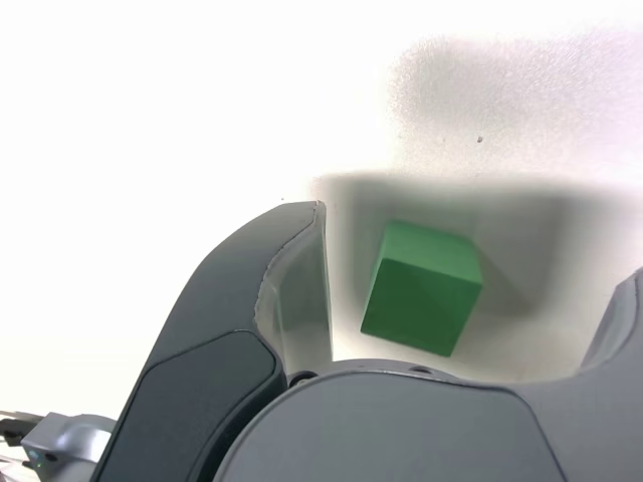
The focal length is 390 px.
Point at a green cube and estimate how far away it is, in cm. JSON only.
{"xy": [427, 278], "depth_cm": 15.6}
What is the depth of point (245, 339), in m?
0.073
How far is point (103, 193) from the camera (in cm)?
21.9
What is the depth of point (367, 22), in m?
0.152
